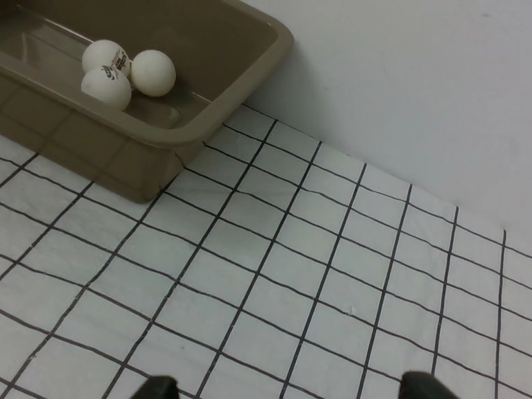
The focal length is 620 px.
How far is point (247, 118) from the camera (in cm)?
58.7
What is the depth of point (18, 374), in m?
0.350
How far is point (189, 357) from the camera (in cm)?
39.1
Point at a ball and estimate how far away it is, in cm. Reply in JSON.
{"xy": [154, 76], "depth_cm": 54.0}
